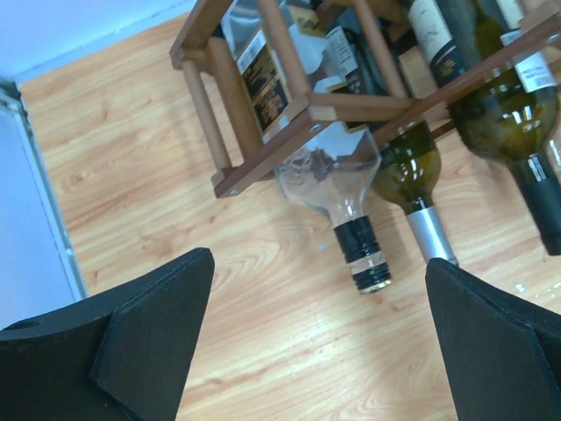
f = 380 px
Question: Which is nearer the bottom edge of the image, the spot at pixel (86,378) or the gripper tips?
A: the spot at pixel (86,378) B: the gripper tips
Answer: A

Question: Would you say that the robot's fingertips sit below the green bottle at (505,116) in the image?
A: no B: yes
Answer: B

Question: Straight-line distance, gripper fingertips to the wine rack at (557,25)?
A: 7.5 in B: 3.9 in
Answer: A

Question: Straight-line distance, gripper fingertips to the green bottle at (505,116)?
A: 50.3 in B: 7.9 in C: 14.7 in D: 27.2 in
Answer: B

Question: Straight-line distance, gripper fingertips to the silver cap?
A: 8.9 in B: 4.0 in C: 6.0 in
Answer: A

